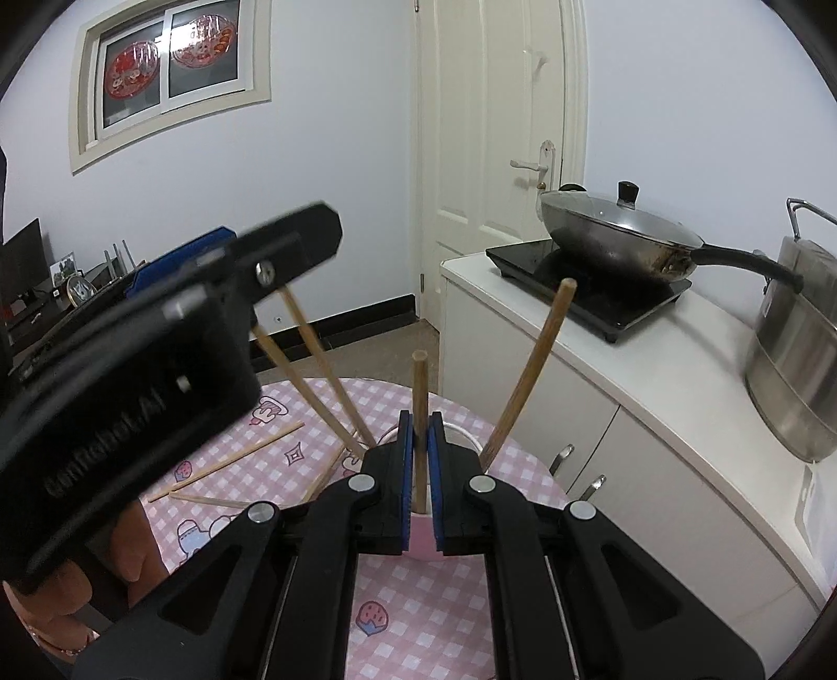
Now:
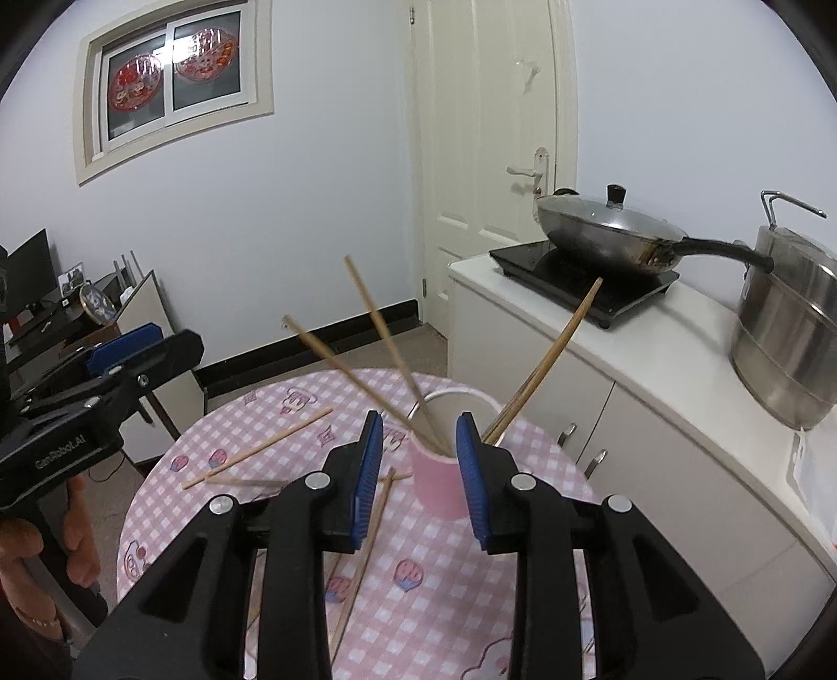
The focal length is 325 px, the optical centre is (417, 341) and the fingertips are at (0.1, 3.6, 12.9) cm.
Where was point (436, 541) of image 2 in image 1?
[404, 584]
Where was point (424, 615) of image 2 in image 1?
[387, 661]
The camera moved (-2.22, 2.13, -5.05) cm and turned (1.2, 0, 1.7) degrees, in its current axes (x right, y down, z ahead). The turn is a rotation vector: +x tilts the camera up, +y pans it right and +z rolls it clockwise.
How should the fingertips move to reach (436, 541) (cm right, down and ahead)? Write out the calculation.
Match in image 1: (404, 584)
Lens distortion: too large to triangulate
Depth by eye ≈ 26.6 cm
Right of the camera ≈ 1.8 cm
Down from the camera ≈ 19.0 cm
From the fingertips = (right, down, depth) - fingertips = (1.8, 19.0, 26.6) - (0.1, 3.6, 12.9) = (1.7, 15.4, 13.7) cm
Is that point where the fingertips would close? no
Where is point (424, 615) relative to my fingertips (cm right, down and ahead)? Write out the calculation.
Match in image 1: (387, 661)
Lens distortion: too large to triangulate
Depth by eye ≈ 20.3 cm
Right of the camera ≈ 0.6 cm
Down from the camera ≈ 23.4 cm
From the fingertips = (right, down, depth) - fingertips = (0.6, 23.4, 20.3) - (0.1, 3.6, 12.9) = (0.5, 19.8, 7.4) cm
Is that point where the fingertips would close? no
